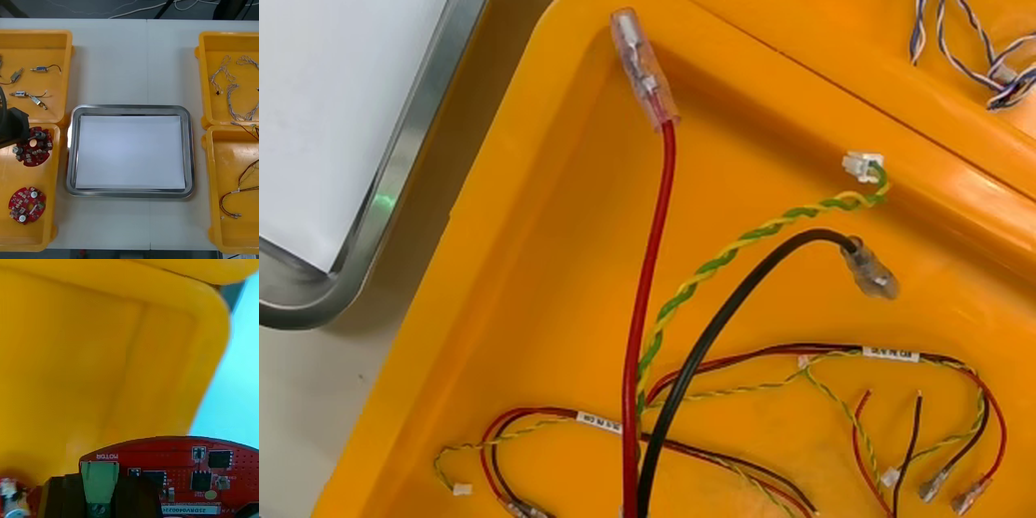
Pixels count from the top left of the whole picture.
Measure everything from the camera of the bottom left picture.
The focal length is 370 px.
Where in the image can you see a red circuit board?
(209, 491)

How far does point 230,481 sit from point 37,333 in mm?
141

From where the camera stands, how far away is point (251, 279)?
0.753 ft

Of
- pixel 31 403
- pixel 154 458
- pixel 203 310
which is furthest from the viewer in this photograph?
pixel 31 403

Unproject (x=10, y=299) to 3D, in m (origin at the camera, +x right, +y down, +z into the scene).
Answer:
(-0.068, -0.050, 0.201)

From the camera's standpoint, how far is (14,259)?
13.1cm

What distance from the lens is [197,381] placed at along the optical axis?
179 mm

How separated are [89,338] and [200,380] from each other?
7.8 centimetres

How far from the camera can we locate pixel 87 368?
0.236 m

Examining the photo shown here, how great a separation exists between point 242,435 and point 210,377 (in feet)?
0.424

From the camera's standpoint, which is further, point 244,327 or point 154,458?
point 244,327

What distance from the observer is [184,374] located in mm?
177

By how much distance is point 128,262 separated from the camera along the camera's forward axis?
0.467 feet

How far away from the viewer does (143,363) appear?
0.714ft

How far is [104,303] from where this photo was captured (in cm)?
21.5

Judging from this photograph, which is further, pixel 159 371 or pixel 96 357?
pixel 96 357

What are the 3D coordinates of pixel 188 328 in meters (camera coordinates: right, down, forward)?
(0.028, -0.029, 0.175)

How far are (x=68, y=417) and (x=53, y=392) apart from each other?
0.071 feet
